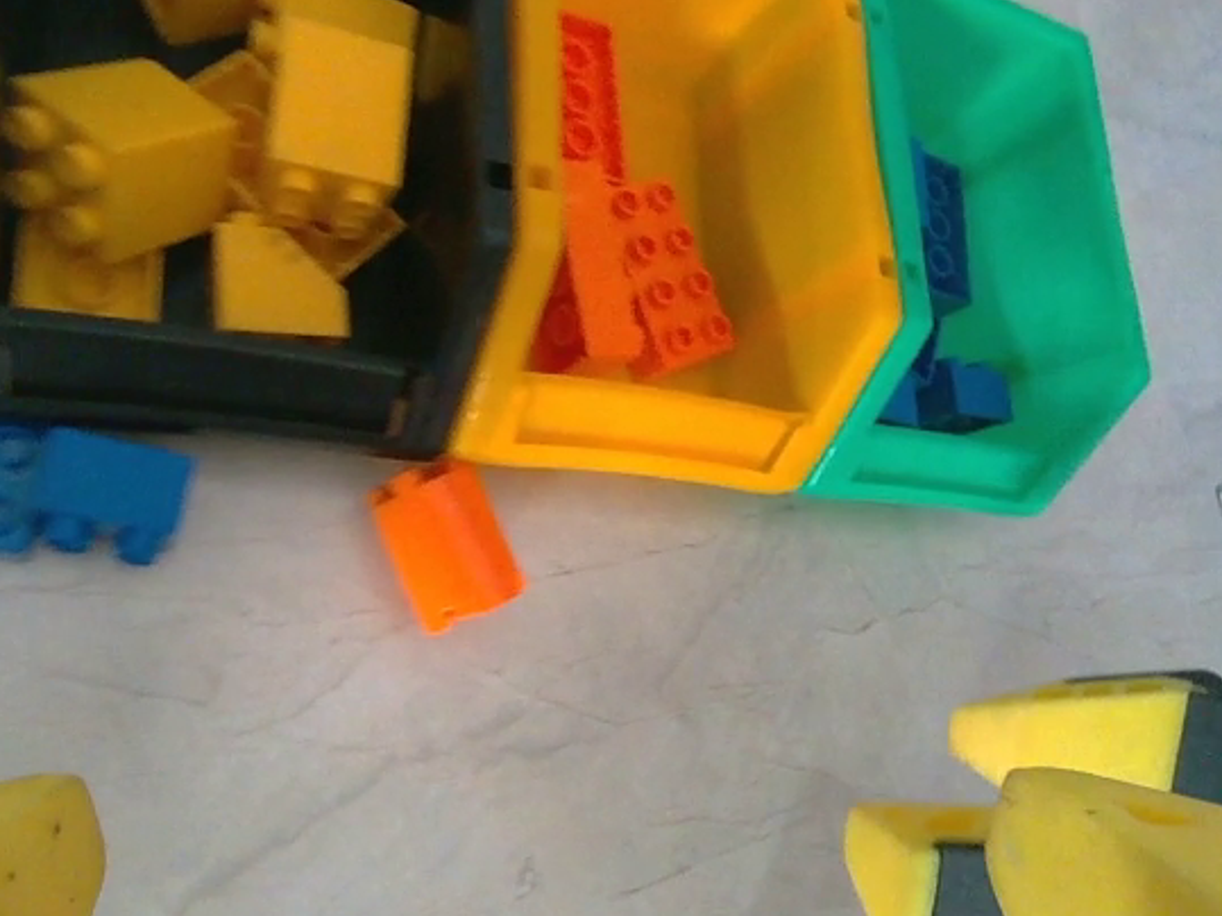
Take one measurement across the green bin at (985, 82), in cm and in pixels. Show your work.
Actual size ≈ 19.0 cm
Edges: (969, 508), (1016, 5)
Apparent size = √((1016 - 969)² + (508 - 5)²) = 505 px
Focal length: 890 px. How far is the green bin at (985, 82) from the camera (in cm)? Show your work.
Distance = focal length × actual size / apparent size = 890 × 19.0 / 505 = 33.5 cm
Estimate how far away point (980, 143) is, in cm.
37.4
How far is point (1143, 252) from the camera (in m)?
0.47
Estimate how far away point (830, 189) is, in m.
0.28
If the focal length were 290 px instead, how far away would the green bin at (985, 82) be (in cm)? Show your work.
Distance = focal length × actual size / apparent size = 290 × 19.0 / 505 = 10.9 cm
